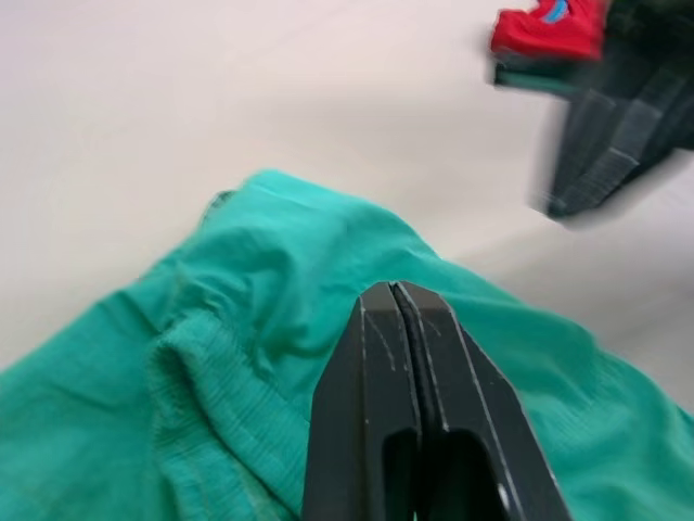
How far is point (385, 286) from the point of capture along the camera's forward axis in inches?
3.39

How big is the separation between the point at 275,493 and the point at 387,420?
0.044 m

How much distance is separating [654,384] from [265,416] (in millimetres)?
157

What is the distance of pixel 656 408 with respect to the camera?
158mm

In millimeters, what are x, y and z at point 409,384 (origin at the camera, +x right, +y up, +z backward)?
(9, -18, -63)

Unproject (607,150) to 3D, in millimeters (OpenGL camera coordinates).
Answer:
(63, 27, -103)

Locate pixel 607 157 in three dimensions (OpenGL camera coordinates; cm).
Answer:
(6.3, 2.5, -10.3)

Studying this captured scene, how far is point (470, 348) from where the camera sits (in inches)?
2.72

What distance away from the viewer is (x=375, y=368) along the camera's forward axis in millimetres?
64

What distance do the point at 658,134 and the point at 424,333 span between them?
0.261 feet

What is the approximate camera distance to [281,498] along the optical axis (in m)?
0.087

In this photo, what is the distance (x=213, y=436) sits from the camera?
0.308ft

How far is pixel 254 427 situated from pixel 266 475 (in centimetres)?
1.0

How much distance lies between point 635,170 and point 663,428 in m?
0.105

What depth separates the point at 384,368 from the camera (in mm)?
65

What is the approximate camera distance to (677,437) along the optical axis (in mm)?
151

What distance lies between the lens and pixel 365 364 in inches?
2.55
